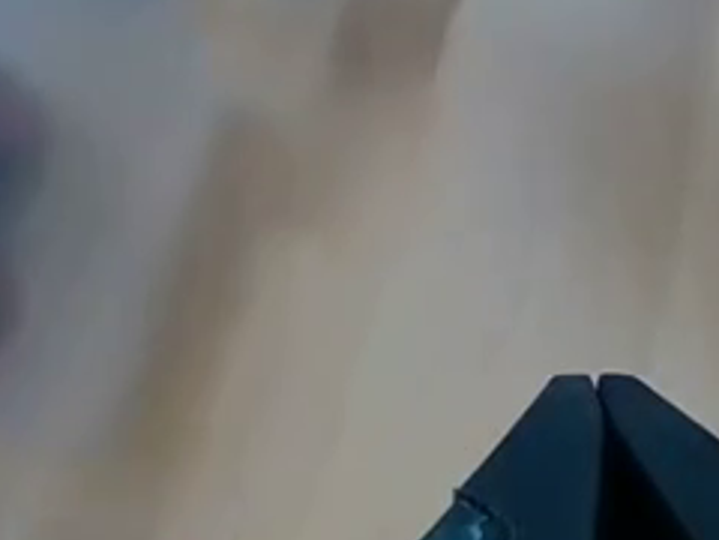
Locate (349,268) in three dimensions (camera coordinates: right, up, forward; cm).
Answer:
(-0.3, 0.1, 32.0)

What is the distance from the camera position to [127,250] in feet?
1.166

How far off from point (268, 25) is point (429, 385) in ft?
0.539

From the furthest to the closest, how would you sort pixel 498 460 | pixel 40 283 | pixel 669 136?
pixel 40 283
pixel 669 136
pixel 498 460

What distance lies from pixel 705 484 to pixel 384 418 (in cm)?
22.3

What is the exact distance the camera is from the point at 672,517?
0.226 feet

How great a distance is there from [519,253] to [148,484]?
13.7 cm

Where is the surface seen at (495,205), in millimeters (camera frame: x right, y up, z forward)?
(45, 21, 311)

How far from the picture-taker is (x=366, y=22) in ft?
1.190

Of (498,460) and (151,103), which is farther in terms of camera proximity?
(151,103)

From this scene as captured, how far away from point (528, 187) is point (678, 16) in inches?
3.15

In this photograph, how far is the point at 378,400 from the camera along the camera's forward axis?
0.975 feet

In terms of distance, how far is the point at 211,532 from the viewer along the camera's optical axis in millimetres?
299

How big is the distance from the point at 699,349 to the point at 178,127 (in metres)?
0.209

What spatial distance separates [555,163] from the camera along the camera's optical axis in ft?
1.016

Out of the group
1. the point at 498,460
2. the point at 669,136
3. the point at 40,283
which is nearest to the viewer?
the point at 498,460

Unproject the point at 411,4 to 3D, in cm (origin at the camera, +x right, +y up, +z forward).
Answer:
(2.0, 9.9, 35.9)

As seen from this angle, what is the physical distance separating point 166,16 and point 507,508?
0.361 m

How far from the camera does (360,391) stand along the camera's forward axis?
30.1 centimetres

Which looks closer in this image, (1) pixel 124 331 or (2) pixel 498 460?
(2) pixel 498 460

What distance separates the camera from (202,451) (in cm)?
31.2

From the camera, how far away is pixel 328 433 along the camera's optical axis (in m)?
0.299

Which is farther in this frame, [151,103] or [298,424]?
[151,103]
